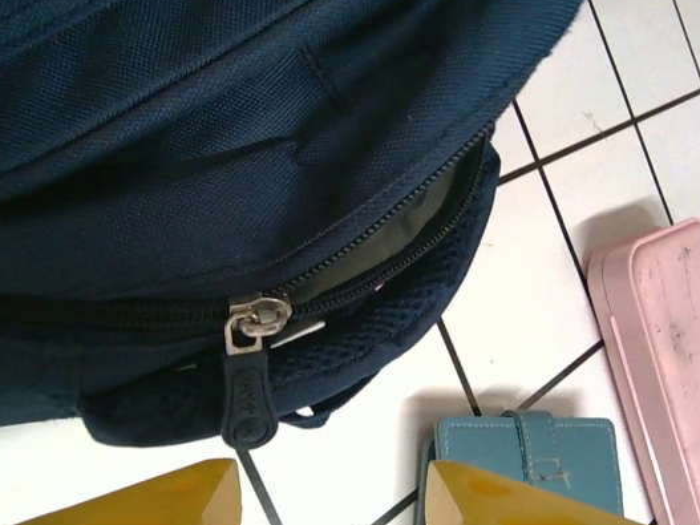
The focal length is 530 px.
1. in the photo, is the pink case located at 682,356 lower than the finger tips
No.
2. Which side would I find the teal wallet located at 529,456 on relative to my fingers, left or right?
The teal wallet located at 529,456 is positioned to the gripper's right.
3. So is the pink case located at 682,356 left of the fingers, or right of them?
With respect to the fingers, the pink case located at 682,356 is located on the right.
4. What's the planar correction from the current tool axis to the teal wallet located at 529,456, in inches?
The in-plane displacement from the gripper axis to the teal wallet located at 529,456 amounts to 3.2 inches to the right and 3.2 inches down.
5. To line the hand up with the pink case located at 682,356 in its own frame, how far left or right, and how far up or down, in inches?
In the gripper's own frame, pointing the fingers straight at the pink case located at 682,356 calls for a shift of 7.0 inches to the right and 2.9 inches down.
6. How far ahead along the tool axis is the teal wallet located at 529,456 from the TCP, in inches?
To be level with the teal wallet located at 529,456, the gripper must still advance 3.6 inches.
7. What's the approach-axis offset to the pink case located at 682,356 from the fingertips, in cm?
The gripper's remaining advance to be level with the pink case located at 682,356 is 15.3 centimetres.
